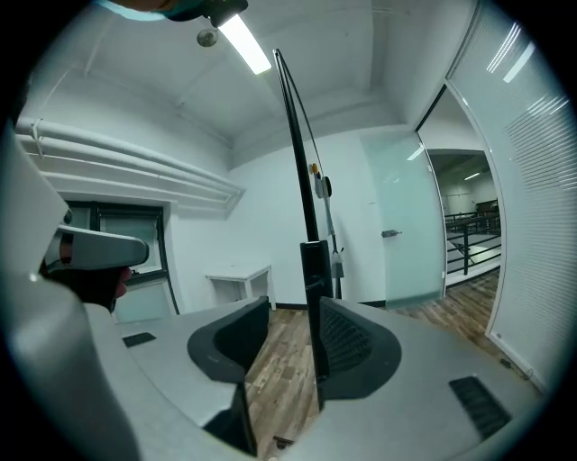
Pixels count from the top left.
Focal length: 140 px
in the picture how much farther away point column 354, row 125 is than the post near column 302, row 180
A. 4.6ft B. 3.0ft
A
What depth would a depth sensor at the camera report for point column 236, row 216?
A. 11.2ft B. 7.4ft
B
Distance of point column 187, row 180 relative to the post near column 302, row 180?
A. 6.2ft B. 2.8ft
A
